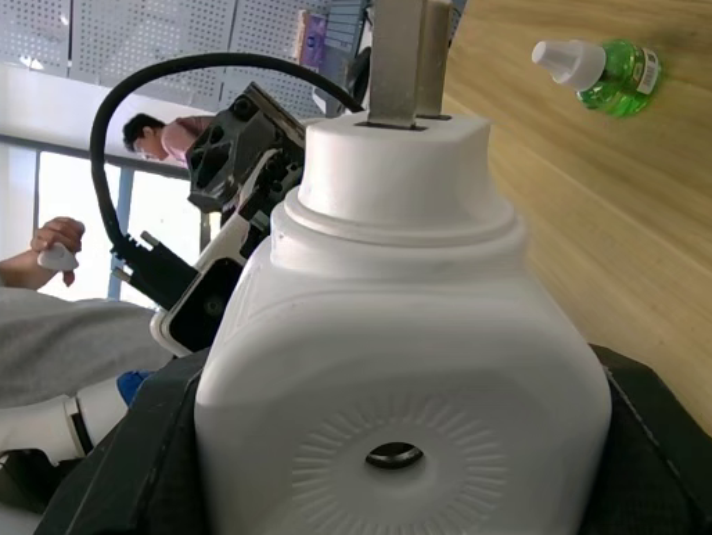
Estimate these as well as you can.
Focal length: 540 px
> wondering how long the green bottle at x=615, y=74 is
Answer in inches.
2.5 inches
